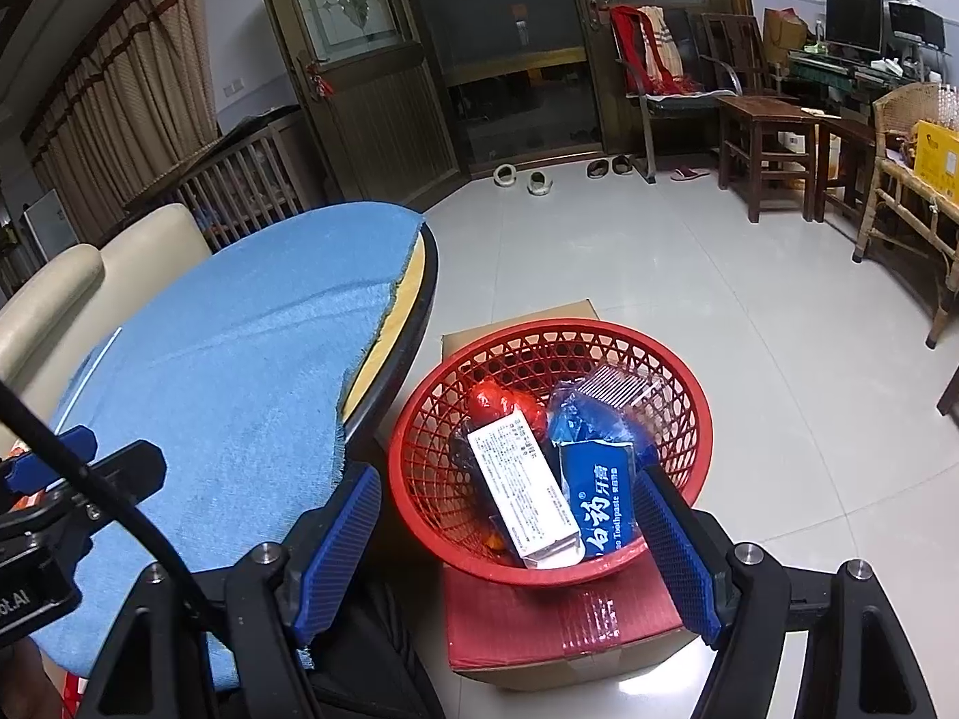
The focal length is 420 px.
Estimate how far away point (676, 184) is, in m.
1.948
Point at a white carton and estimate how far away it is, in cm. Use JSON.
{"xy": [535, 512], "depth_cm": 28.7}
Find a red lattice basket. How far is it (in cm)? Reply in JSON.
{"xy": [539, 355], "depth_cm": 41.4}
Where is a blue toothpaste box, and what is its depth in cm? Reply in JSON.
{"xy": [596, 469], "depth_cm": 30.5}
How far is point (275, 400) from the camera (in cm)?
33.0
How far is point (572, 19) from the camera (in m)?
1.970
